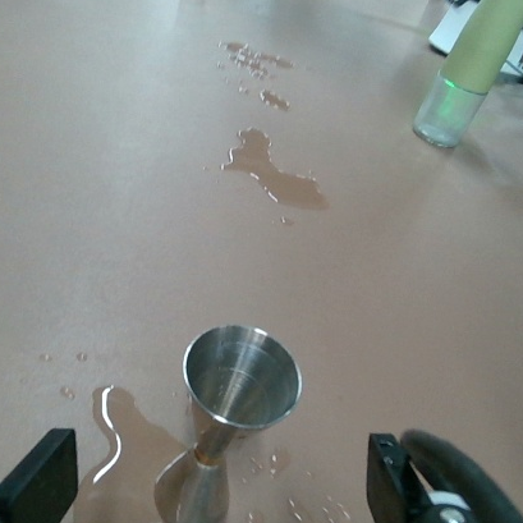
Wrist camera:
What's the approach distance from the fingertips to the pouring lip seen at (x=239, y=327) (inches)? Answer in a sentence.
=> The fingertips would come level with the pouring lip seen at (x=239, y=327) after a forward move of 2.1 in.
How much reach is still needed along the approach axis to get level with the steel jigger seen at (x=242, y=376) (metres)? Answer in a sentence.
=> The approach-axis offset between the TCP and the steel jigger seen at (x=242, y=376) is 0.052 m.
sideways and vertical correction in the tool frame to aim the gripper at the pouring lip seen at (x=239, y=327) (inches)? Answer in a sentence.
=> The in-plane displacement from the gripper axis to the pouring lip seen at (x=239, y=327) amounts to 0.2 in right and 1.3 in up.
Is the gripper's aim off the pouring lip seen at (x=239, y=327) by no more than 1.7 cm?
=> No.
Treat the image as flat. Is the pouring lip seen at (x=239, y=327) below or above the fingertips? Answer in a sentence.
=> The pouring lip seen at (x=239, y=327) appears above the fingertips in the image.
